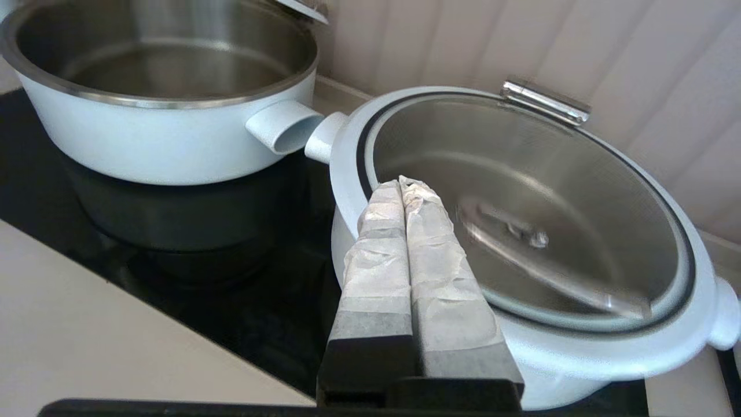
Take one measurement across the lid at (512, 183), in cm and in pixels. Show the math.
Actual size ≈ 28.8 cm
Edges: (413, 96), (666, 317)
Apparent size = √((666 − 413)² + (317 − 96)²) = 336 px
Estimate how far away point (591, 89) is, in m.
0.466
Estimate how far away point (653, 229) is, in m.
0.329
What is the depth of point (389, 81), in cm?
57.8
